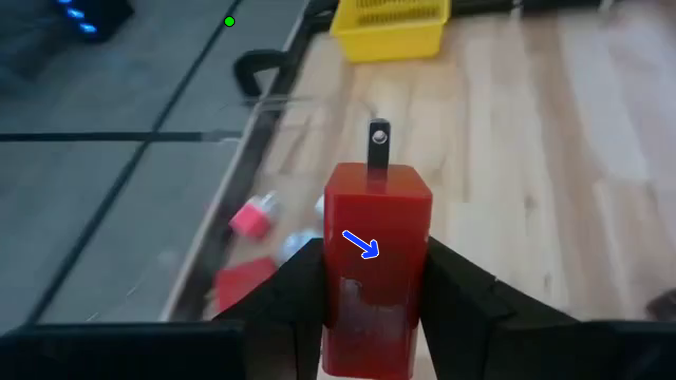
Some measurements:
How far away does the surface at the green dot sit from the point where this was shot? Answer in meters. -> ~2.610 meters
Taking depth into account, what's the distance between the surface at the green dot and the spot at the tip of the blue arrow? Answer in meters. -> ~2.984 meters
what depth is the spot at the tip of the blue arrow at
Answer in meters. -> ~0.084 meters
